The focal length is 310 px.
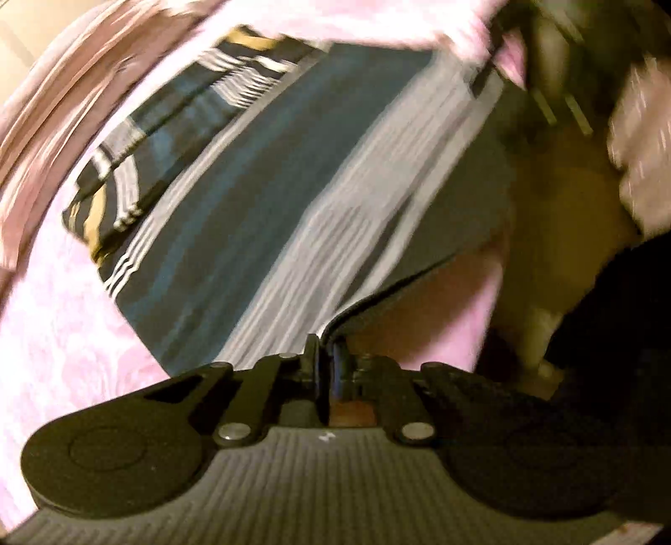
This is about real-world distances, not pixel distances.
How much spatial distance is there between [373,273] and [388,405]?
0.500 feet

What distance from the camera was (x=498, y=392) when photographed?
0.234ft

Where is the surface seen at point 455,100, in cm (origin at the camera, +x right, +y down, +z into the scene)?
(12.1, -16.8, 25.3)

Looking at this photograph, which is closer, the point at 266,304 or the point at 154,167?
the point at 266,304

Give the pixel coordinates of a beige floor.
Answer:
(557,201)

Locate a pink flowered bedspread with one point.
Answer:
[55, 327]

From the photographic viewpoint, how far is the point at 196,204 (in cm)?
28.7

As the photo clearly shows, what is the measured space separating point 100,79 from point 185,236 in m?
0.615

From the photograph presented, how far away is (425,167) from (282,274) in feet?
0.471

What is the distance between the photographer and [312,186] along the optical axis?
0.257 metres

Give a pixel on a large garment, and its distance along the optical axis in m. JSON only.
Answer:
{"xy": [293, 188], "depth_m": 0.261}

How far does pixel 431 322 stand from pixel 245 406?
15.9cm

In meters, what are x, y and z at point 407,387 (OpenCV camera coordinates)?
(0.021, 0.031, 0.080)

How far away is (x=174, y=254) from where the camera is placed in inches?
10.72

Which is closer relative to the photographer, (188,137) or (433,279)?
(433,279)

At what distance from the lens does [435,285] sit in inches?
8.27

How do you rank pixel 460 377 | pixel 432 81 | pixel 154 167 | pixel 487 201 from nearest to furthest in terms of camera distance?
pixel 460 377, pixel 487 201, pixel 432 81, pixel 154 167

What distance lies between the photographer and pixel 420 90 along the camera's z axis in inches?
10.53

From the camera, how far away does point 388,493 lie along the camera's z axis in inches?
1.72

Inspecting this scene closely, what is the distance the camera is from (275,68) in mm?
352
